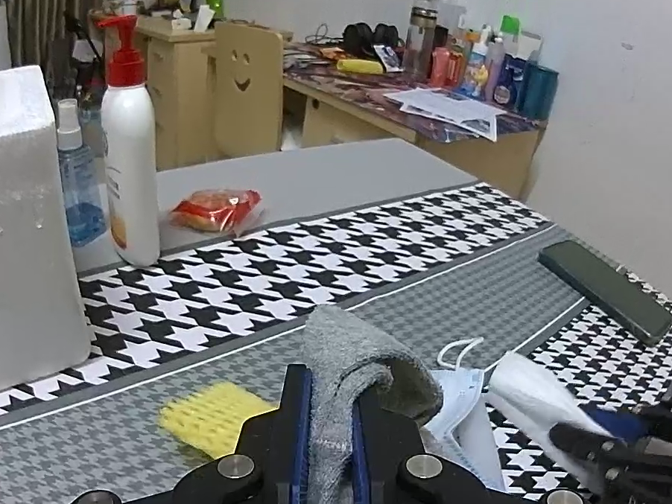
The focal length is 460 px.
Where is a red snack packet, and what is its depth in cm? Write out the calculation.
Location: (217, 208)
Edges: (170, 211), (254, 211)
Apparent span = 254 − 170 = 84 px
Physical span ≈ 8.1 cm
Depth = focal length × physical span ÷ apparent span = 460 × 8.1 ÷ 84 = 44.4 cm
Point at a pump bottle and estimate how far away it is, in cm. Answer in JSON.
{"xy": [130, 171], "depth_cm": 31.8}
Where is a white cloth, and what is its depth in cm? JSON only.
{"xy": [529, 390], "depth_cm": 27.2}
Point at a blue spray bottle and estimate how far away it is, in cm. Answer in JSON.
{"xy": [77, 187], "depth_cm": 35.3}
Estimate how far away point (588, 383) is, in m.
0.314
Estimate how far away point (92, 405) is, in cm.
24.5
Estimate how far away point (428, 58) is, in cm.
122.0
